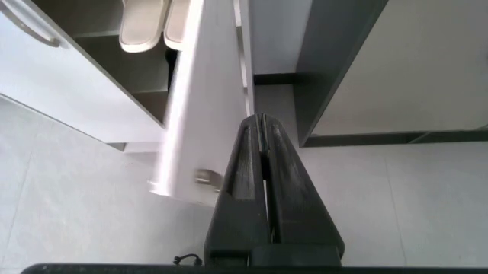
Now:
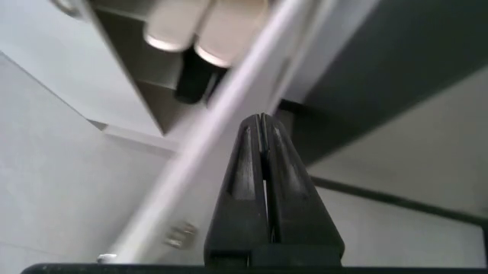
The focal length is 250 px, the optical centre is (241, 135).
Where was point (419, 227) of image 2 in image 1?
[448, 158]
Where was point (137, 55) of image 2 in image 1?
[128, 71]
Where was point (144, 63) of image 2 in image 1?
[136, 76]
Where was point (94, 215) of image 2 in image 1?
[136, 226]
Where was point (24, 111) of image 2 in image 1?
[54, 153]
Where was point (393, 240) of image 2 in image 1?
[425, 178]
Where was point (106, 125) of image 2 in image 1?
[125, 144]
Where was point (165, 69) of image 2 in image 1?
[156, 75]
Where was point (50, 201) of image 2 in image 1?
[97, 223]
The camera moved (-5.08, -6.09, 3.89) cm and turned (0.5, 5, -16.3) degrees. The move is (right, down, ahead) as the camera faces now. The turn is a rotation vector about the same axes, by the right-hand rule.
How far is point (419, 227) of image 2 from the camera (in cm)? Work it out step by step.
Same point in image 1: (448, 158)
Lens distortion: small
Without the rotation = (448, 158) rotated by (-0.5, -5, 16.3) degrees = (400, 209)
Shift in x = 400 − 419 = -19 px
Pixels from centre = 400 − 241 = 159 px
Depth = (focal length × move right − pixels from centre × move ahead) / shift = (250 × (-5.08) − 159 × 3.89) / (-19) = (-1270 − 618.51) / (-19) = -1888.51 / (-19) = 99.4 cm
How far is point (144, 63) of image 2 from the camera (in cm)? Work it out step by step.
Same point in image 1: (136, 76)
Lens distortion: small
Without the rotation = (136, 76) rotated by (-0.5, -5, 16.3) degrees = (132, 45)
Shift in y = 45 − 63 = -18 px
Pixels from centre = 45 − 135 = -90 px
Depth = (focal length × move down − pixels from centre × move ahead) / shift = (250 × (-6.09) − (-90) × 3.89) / (-18) = (-1522.5 − (-350.1)) / (-18) = -1172.4 / (-18) = 65.1 cm
